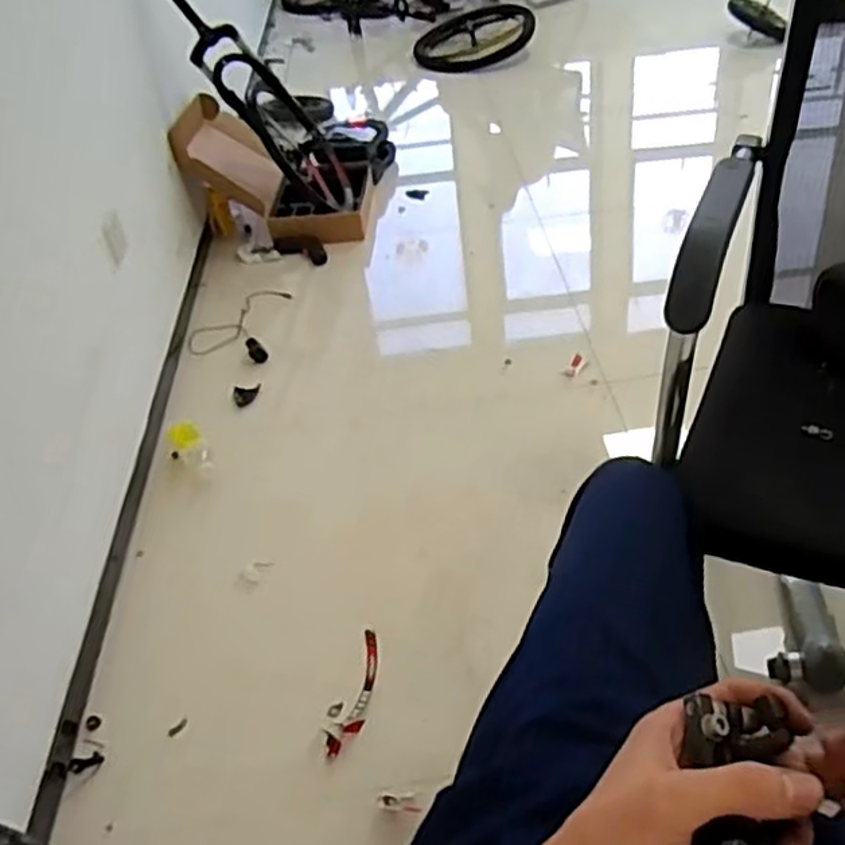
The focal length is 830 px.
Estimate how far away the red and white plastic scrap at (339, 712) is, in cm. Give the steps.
Opposite edges: (379, 643), (326, 758)
Real size ≈ 18.2 cm
Size in the image = √((379 − 326)² + (758 − 643)²) = 127 px
Distance = focal length × real size / size in the image = 830 × 18.2 / 127 = 118.9 cm
